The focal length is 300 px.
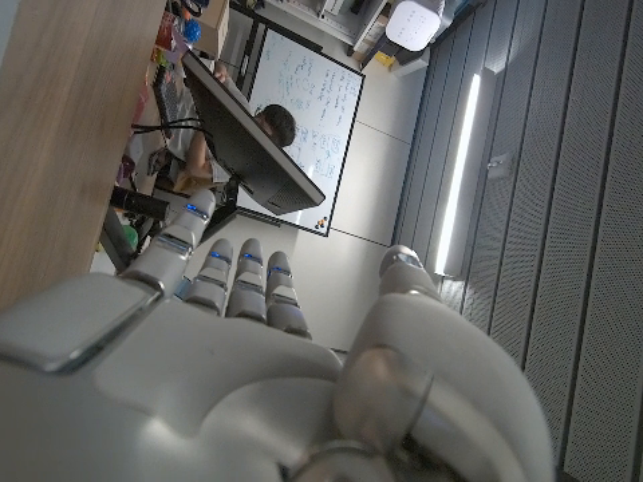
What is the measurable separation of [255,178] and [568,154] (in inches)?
57.75

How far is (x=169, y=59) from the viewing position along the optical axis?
795mm

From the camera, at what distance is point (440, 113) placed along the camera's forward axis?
95.60 inches

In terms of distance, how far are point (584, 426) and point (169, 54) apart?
69.55 inches

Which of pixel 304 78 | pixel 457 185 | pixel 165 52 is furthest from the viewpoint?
pixel 304 78

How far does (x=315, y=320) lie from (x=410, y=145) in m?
1.63

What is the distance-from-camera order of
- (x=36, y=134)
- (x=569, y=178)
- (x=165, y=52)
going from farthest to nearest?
(x=569, y=178)
(x=165, y=52)
(x=36, y=134)

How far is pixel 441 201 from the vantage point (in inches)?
84.94

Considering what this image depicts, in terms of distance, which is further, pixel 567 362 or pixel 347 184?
pixel 347 184

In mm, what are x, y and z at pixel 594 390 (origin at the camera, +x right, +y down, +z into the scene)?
(993, 506, 1112)

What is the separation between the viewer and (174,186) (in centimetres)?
167.1

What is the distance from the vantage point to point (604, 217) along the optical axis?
1.22m

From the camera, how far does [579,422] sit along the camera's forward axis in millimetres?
1128

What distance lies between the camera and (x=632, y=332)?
1056mm

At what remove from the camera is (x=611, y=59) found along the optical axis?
1352mm

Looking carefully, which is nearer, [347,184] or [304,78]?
[304,78]

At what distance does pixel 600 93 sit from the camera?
1.36 metres

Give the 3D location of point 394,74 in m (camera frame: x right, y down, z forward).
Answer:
(0.629, -1.337, 2.640)

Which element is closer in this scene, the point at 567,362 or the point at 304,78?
the point at 567,362

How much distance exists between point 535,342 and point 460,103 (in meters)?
1.61

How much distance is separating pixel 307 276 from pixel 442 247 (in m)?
1.00

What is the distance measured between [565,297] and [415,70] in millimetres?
2121

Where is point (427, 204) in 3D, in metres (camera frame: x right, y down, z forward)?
(0.797, -0.253, 2.273)
